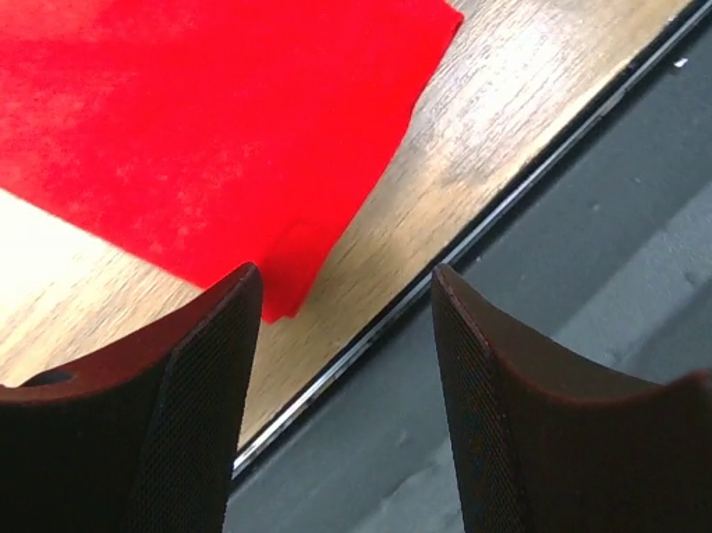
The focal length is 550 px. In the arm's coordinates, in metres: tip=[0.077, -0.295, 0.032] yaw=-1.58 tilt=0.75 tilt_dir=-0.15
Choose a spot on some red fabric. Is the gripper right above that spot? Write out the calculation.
Red fabric: at (187, 57)
Spot straight below the gripper: (336, 261)
Gap right in the picture: about -0.042 m
Gap up in the picture: about 0.061 m
Picture right, in the arm's axes = (cos(yaw), sin(yaw)) = (cos(-1.58), sin(-1.58)) = (-0.009, -1.000)
Picture up, in the arm's axes = (-sin(yaw), cos(yaw)) = (1.000, -0.009)
Move = gap right * picture right + gap up * picture up = -0.042 * (-0.009, -1.000) + 0.061 * (1.000, -0.009) = (0.061, 0.041) m
New position = tip + move = (0.077, -0.295) + (0.061, 0.041) = (0.138, -0.254) m
Distance to move = sqrt(0.061^2 + 0.041^2) = 0.073 m
Lined up (within 0.02 m)? 0.073 >= 0.02, so no
